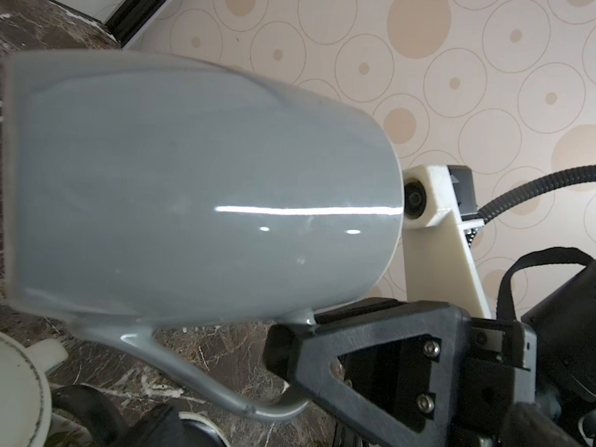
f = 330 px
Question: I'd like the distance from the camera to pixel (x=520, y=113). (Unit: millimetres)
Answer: 522 millimetres

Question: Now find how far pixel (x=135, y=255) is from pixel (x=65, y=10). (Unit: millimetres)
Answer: 629 millimetres

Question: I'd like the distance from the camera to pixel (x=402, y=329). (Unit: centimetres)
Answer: 13.4 centimetres

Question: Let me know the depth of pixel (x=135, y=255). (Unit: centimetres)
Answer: 7.8 centimetres

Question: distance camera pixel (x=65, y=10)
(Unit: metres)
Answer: 0.544 metres

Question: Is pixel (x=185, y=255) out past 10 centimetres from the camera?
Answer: nope

